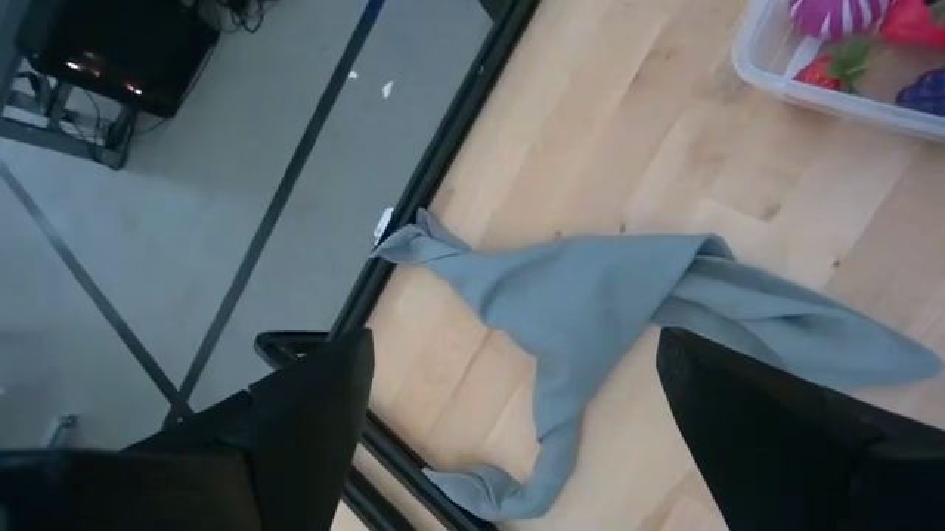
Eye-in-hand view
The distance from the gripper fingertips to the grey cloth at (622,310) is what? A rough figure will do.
About 24 centimetres.

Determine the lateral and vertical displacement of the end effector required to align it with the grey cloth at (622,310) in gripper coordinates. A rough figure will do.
Right by 9 centimetres, down by 8 centimetres.

